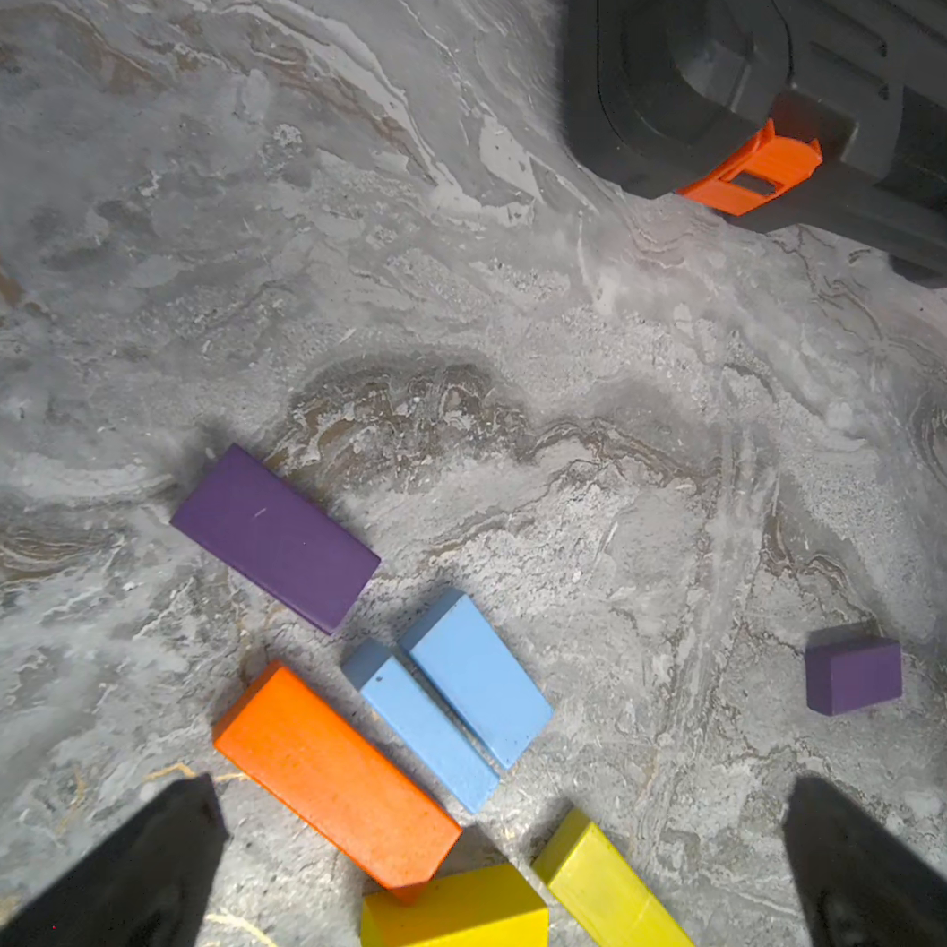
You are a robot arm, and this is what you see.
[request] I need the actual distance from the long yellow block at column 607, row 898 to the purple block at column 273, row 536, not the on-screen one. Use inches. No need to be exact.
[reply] 8 in
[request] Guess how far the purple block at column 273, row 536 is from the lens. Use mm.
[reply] 190 mm
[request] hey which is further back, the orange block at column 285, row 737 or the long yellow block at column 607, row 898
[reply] the long yellow block
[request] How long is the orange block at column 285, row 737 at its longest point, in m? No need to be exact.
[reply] 0.09 m
